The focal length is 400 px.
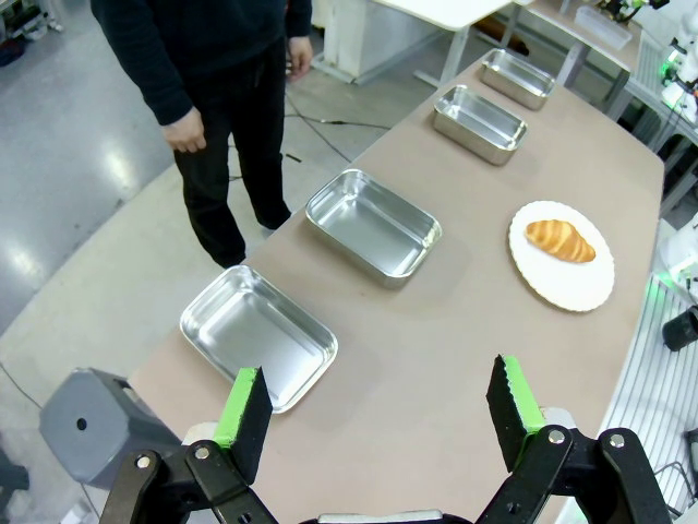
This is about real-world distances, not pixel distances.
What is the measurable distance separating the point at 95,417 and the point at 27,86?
2914mm

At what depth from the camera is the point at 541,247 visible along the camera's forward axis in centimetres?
62.1

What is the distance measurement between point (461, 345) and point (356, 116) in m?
1.787

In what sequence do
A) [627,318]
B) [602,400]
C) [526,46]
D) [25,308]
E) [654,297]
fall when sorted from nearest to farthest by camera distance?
[602,400] < [627,318] < [654,297] < [25,308] < [526,46]

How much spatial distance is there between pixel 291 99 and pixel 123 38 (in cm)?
168.2

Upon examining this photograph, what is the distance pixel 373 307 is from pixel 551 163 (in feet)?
1.729

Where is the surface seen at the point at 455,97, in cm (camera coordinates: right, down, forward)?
(22.8, -36.5, 77.8)

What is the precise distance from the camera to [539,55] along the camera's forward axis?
8.761ft

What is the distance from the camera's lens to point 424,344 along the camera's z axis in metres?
0.546

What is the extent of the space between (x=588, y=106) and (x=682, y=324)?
2.082ft

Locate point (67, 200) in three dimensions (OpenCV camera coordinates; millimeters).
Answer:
(-1466, -351, 1672)

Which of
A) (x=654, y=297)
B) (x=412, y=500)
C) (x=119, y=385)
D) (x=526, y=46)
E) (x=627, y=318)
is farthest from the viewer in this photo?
(x=526, y=46)

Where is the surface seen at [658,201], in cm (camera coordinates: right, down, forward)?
(76.1, -16.3, 75.5)

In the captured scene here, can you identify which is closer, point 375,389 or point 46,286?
point 375,389

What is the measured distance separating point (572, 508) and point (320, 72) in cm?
243.7

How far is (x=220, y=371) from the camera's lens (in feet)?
1.498

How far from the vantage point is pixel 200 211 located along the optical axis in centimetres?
119.2

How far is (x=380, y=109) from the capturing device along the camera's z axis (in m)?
2.107

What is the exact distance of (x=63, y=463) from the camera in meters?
0.753

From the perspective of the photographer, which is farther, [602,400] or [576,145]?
[576,145]

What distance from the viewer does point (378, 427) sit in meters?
0.485

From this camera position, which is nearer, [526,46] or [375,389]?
[375,389]

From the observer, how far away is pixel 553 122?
835 millimetres
